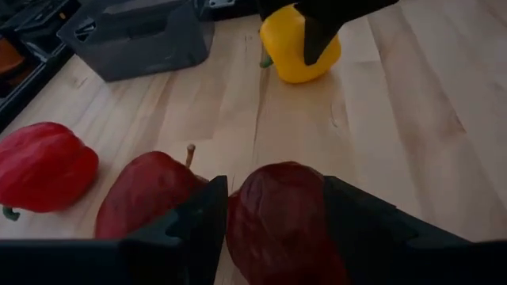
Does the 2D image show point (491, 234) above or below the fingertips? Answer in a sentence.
Point (491, 234) appears below the fingertips in the 2D image.

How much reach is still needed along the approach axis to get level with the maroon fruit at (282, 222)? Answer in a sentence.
The axial distance from the jaws to the maroon fruit at (282, 222) is 13 millimetres.

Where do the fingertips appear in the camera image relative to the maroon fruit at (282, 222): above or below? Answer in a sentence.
The fingertips appear above the maroon fruit at (282, 222) in the camera image.

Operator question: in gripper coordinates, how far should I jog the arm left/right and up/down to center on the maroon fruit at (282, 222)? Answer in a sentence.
The sideways and vertical offset from the gripper's axis to the maroon fruit at (282, 222) is 4 millimetres right and 26 millimetres down.

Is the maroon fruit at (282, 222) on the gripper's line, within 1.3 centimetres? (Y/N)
N

